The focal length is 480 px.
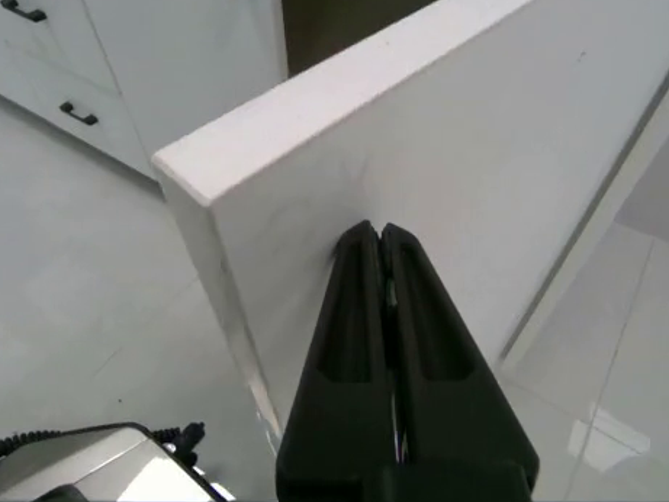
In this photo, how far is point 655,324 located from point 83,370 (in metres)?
1.067

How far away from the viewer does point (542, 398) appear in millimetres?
810

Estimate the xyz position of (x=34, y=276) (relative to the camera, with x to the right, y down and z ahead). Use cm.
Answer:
(-63.0, 5.4, 101.4)

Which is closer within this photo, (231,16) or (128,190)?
(231,16)

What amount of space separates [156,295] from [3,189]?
0.561 meters

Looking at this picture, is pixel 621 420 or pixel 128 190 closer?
pixel 621 420

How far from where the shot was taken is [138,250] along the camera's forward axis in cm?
104.5

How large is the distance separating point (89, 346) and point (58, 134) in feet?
2.327

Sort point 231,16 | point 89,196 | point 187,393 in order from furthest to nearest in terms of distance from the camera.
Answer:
point 89,196
point 187,393
point 231,16

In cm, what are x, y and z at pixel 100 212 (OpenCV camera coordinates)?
(-54.4, -8.9, 112.3)

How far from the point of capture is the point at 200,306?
94.8 cm

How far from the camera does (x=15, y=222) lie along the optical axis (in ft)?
3.663

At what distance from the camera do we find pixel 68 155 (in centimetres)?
125.7

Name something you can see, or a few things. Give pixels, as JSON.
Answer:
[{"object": "open cabinet door", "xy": [508, 128]}]

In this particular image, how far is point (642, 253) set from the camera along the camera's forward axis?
38.19 inches

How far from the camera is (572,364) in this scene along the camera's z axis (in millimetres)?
844

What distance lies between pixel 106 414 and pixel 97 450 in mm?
290

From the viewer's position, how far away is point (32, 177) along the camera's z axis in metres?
1.212
